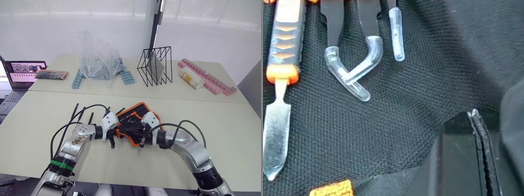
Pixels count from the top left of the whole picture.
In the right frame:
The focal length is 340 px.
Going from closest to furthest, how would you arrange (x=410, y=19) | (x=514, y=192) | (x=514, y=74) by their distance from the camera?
(x=514, y=192) < (x=514, y=74) < (x=410, y=19)

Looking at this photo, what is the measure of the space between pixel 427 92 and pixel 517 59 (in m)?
0.03

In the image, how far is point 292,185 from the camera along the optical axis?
0.09 m

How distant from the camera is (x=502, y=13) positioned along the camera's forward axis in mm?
102

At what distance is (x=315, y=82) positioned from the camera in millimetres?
111

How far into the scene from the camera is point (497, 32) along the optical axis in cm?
10.0

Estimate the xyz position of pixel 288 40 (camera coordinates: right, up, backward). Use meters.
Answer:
(-0.033, 0.018, -0.112)

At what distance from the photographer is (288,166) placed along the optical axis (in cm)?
9.7

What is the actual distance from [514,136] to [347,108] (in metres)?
0.05

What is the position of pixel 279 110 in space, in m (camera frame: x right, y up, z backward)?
(-0.032, -0.003, -0.103)

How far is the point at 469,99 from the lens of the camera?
101 millimetres

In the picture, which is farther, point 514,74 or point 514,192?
point 514,74

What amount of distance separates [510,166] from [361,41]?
70 mm

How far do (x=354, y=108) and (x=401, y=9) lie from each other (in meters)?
0.04

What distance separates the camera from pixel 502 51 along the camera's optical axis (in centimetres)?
9.8

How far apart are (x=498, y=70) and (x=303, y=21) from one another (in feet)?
0.22

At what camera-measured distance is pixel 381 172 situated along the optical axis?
9.3 cm

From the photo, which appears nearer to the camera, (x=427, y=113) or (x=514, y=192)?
(x=514, y=192)

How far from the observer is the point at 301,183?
0.309 feet

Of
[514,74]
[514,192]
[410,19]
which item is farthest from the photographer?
[410,19]

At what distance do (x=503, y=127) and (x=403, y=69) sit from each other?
4.7 centimetres

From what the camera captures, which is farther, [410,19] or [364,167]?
[410,19]

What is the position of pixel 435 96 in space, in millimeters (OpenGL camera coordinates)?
(13, 0, -105)
